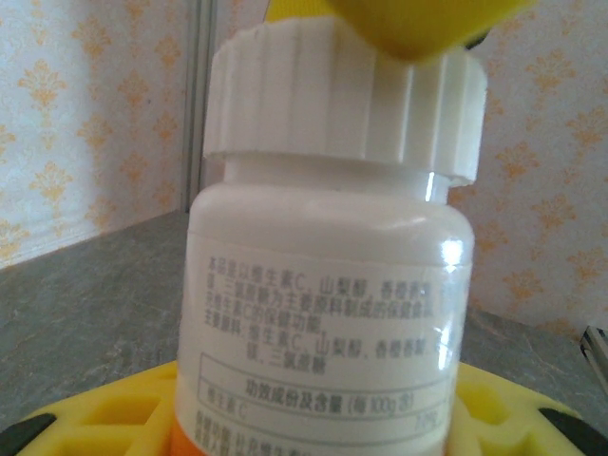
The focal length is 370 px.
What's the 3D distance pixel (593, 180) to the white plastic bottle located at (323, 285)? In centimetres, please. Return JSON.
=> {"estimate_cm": 62.4}
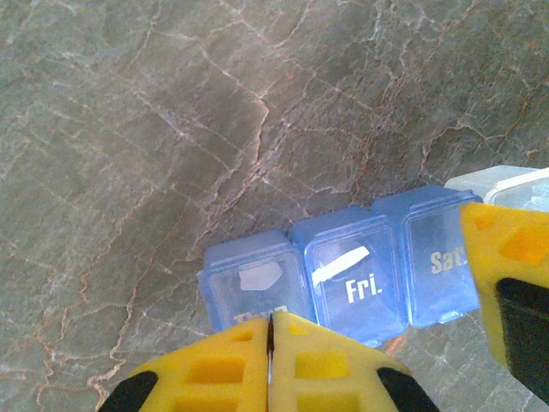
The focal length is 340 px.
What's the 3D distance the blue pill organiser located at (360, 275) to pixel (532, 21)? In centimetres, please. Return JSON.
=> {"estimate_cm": 10.4}
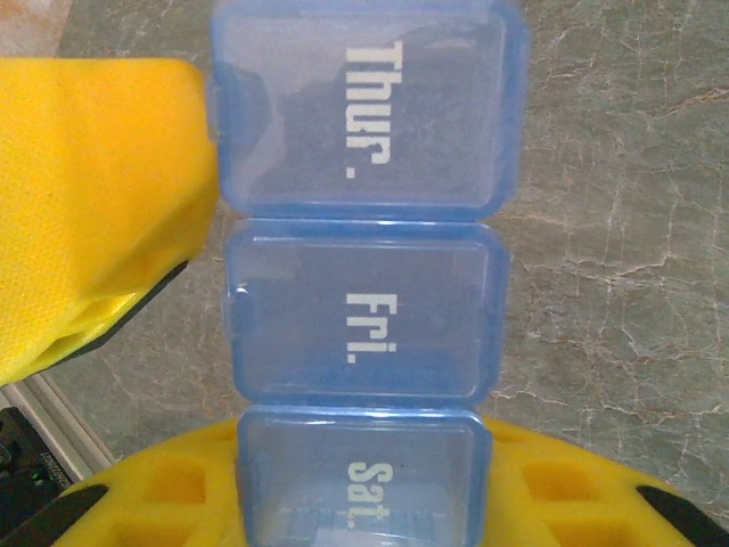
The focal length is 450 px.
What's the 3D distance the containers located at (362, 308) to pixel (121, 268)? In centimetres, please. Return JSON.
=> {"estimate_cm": 3.3}
